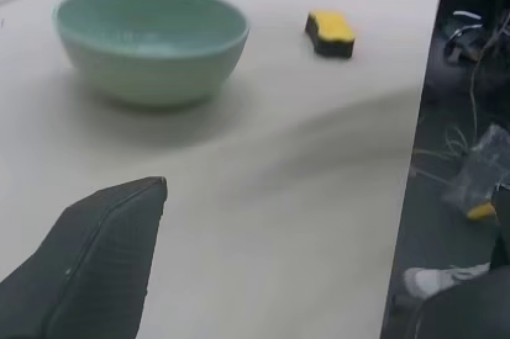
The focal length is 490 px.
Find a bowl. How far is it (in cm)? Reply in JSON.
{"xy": [148, 40], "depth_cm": 37.1}
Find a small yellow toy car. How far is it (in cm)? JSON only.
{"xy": [330, 32], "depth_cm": 44.8}
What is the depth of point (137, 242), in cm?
8.3
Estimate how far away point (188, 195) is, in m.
0.28
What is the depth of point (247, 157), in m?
0.31
